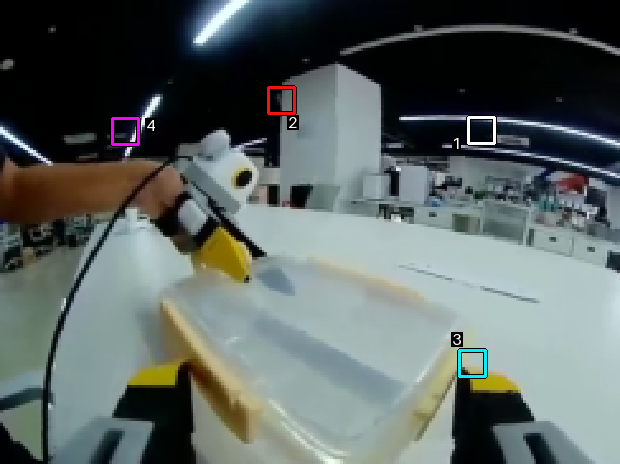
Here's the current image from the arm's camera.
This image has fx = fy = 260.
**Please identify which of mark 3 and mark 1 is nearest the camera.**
Mark 3.

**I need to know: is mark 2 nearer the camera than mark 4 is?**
Yes.

